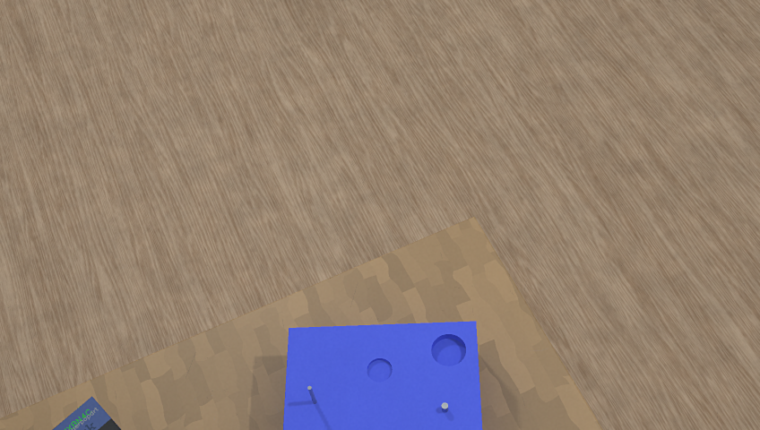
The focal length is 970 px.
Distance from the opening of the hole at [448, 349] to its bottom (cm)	1.1cm
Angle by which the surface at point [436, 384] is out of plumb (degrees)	90 degrees
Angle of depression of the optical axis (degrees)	57 degrees
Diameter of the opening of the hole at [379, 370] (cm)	2.7cm
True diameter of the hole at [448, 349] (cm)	3.8cm
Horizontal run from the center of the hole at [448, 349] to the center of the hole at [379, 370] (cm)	7.7cm
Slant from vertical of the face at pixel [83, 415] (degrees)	90 degrees
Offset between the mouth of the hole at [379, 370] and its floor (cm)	0.4cm
